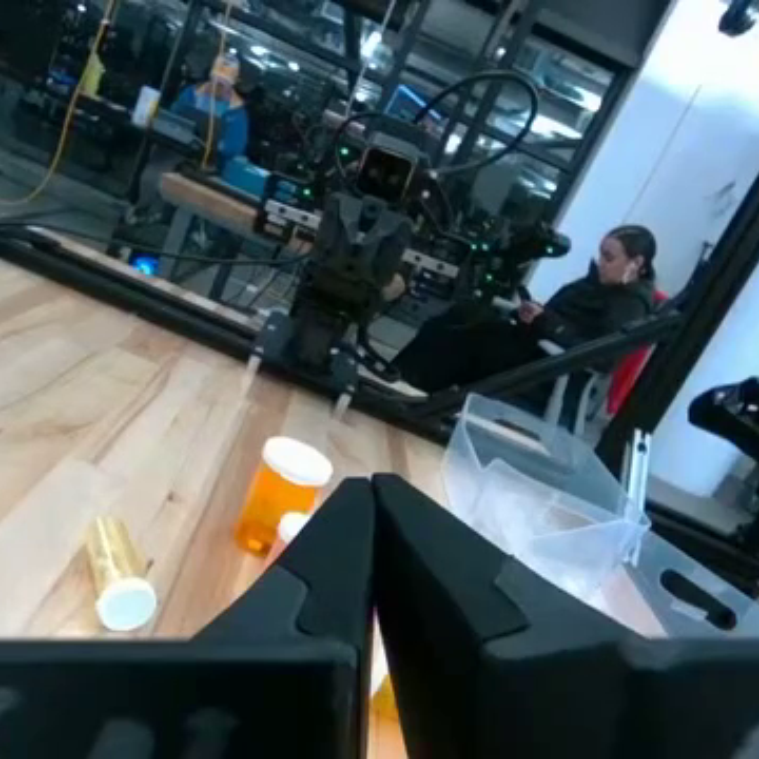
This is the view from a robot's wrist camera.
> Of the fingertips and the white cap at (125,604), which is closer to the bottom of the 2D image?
the white cap at (125,604)
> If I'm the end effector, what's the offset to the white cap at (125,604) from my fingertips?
9.6 cm left, 15.4 cm down, 17.4 cm forward
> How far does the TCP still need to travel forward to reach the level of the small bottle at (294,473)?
27.7 cm
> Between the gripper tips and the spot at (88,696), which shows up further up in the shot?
the gripper tips
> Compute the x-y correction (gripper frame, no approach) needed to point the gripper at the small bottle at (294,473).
1.7 cm left, 13.6 cm down
